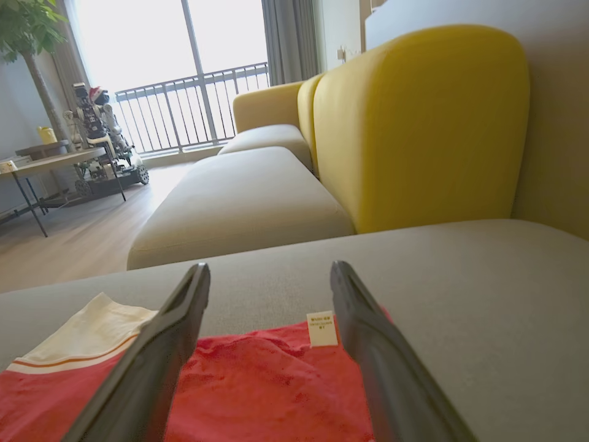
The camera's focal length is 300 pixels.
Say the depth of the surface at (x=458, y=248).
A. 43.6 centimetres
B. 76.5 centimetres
A. 43.6 centimetres
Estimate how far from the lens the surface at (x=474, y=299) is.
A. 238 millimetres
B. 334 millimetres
B. 334 millimetres
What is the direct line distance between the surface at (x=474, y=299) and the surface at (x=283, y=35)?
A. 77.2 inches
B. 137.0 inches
B. 137.0 inches
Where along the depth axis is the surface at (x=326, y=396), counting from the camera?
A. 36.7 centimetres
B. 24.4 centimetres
B. 24.4 centimetres
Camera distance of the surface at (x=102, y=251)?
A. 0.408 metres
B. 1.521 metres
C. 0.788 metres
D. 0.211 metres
B. 1.521 metres
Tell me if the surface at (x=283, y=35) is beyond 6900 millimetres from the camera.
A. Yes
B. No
B. No
